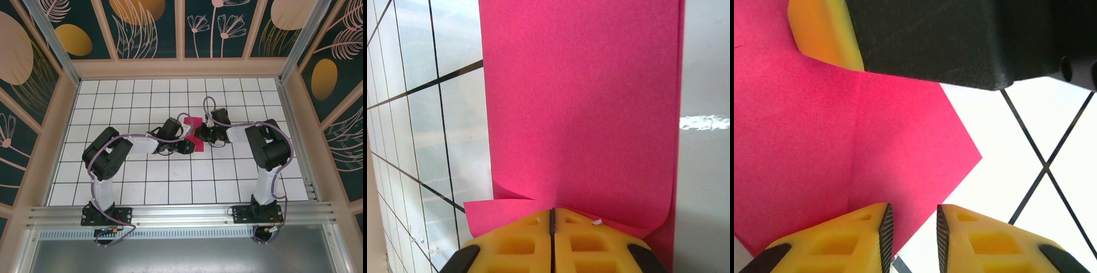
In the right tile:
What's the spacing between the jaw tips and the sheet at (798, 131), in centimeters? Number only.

5.0

